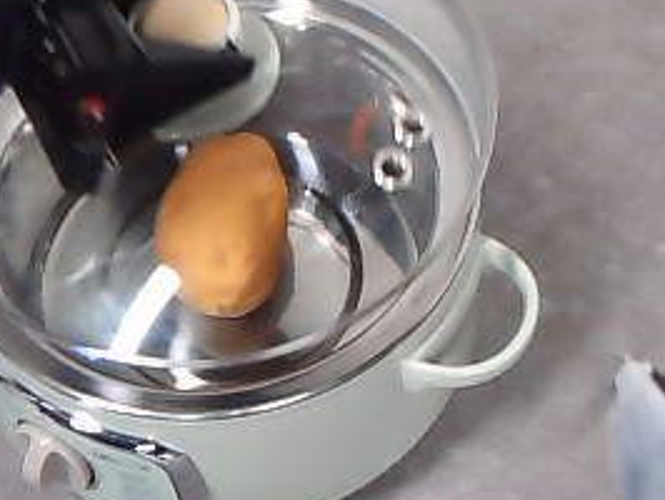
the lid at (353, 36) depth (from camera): 20.6 in
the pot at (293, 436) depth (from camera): 18.0 in
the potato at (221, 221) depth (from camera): 20.3 in
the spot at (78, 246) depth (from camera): 22.8 in
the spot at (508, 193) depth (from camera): 25.4 in
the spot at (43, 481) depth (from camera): 18.6 in
